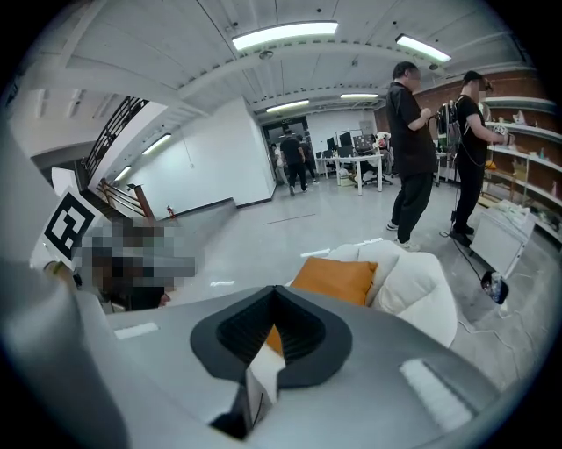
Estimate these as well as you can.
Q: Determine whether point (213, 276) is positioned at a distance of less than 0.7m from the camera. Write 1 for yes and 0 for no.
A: 0
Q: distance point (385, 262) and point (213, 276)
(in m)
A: About 1.56m.
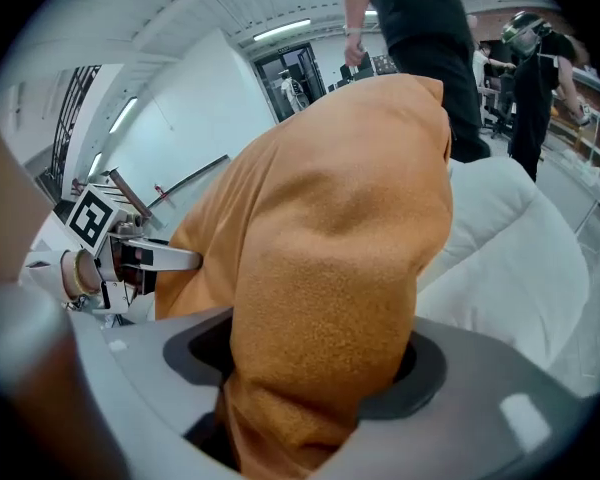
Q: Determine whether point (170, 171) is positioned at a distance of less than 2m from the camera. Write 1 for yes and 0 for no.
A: 0
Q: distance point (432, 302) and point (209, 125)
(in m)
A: About 4.00m.
